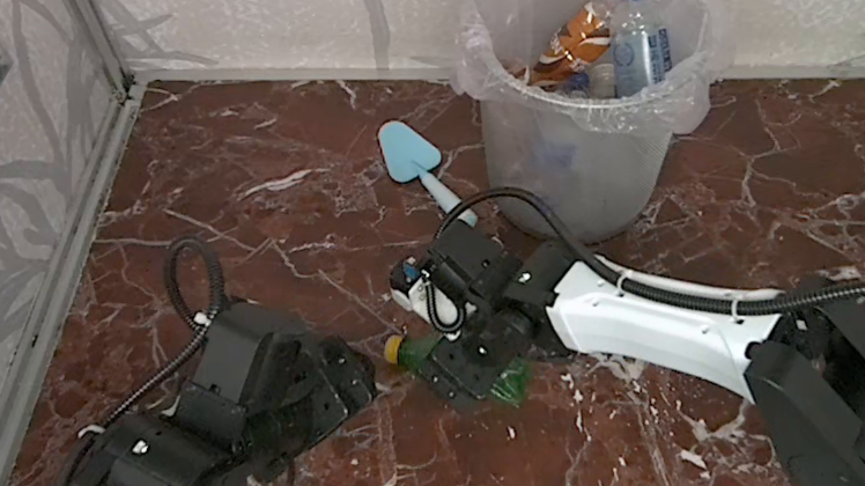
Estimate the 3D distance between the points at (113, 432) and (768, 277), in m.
0.757
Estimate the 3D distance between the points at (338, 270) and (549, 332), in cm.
43.2
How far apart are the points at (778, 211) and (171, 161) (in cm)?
80.4
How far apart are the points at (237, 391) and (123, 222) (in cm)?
59.5
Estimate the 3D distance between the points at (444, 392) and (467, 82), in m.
0.317
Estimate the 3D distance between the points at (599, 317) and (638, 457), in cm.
33.6
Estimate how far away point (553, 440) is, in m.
0.899
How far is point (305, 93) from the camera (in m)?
1.231
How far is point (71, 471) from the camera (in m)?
0.530
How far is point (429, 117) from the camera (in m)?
1.199
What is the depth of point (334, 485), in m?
0.867
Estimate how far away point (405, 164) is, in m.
1.135
